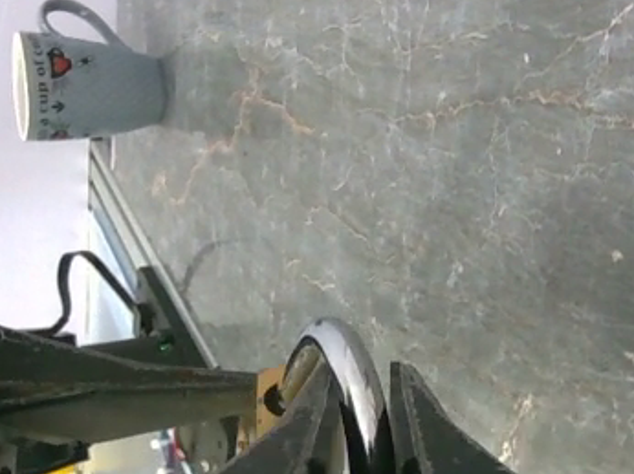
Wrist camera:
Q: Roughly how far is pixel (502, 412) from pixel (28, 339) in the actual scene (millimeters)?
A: 139 millimeters
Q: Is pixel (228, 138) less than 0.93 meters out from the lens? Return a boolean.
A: True
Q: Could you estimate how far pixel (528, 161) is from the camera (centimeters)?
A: 20.4 centimeters
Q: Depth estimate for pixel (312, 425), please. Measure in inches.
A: 4.1 inches
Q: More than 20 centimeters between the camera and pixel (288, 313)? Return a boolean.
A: True
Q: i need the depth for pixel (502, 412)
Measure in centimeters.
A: 22.0 centimeters
